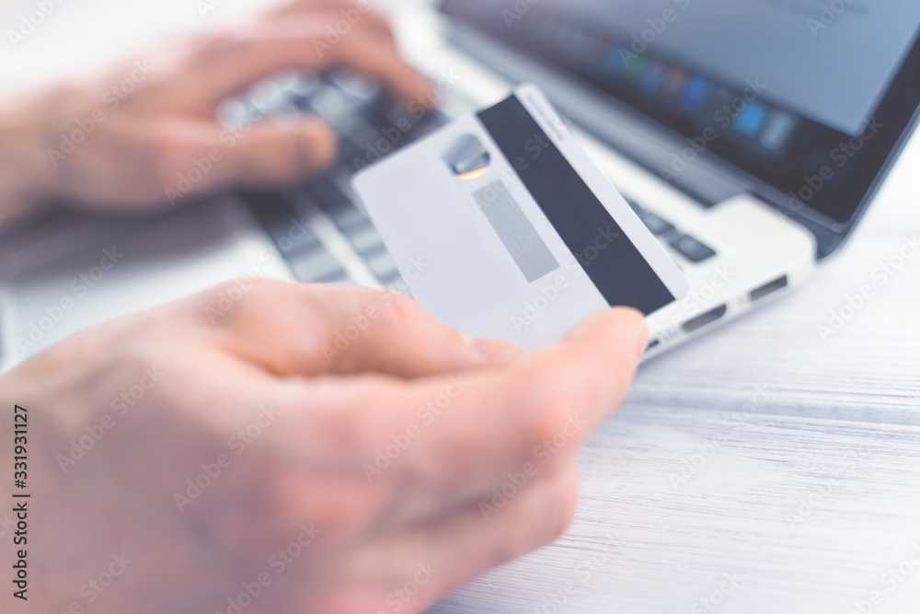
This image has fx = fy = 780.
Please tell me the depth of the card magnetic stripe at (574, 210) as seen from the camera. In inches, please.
Its depth is about 8.2 inches.
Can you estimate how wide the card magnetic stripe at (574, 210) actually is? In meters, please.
Roughly 0.014 meters.
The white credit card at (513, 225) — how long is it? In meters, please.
About 0.095 meters.
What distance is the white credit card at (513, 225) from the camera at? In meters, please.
0.218 meters from the camera.
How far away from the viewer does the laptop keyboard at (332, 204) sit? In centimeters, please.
The laptop keyboard at (332, 204) sits about 30.3 centimeters away.
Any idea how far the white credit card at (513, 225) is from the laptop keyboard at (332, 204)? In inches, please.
Best guess: 4.3 inches.
